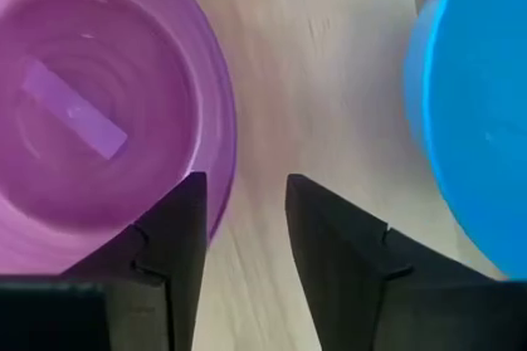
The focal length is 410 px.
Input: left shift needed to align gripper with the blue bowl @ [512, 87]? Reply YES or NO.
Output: NO
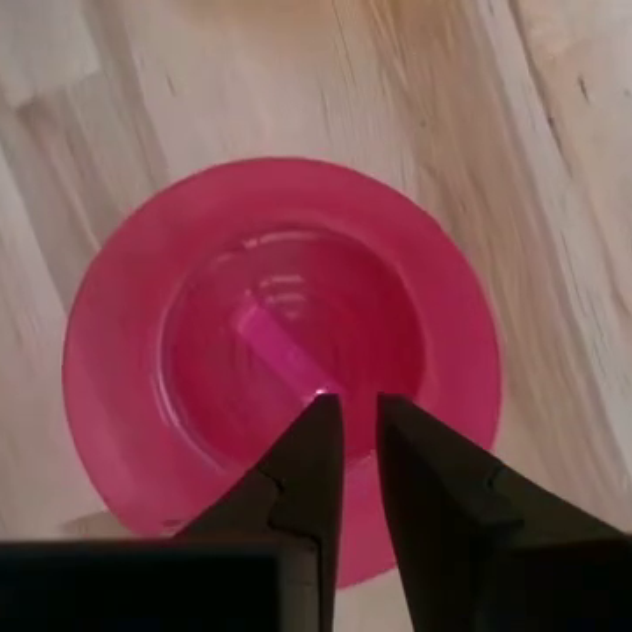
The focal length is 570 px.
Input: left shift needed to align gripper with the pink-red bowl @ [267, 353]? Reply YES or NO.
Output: YES
